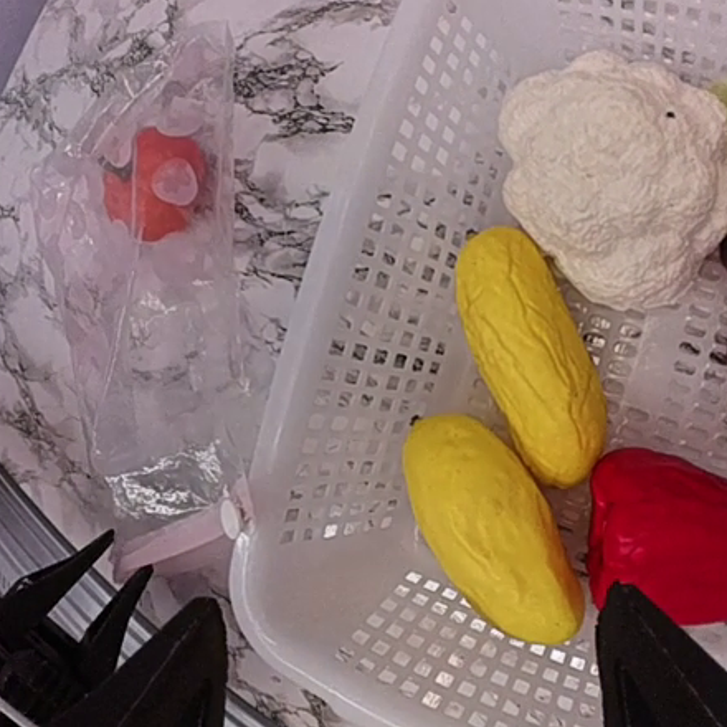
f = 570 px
To extend this photo's scene beyond the gripper, continuing away from the white cauliflower, should I add canvas on the left or right edge?
left

Pushing it away from the image centre, which direction does the white cauliflower go: right or left?
right

If this photo were flipped upside down, would the red pepper at pixel (684, 534) appear above the white cauliflower?
yes

Which of the image's two halves, right or left, should you print if you want the red pepper at pixel (684, 534) out of the print?
left

